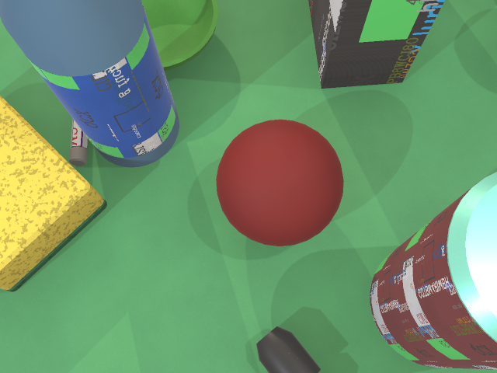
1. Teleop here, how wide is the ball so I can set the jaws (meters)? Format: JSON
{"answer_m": 0.062}
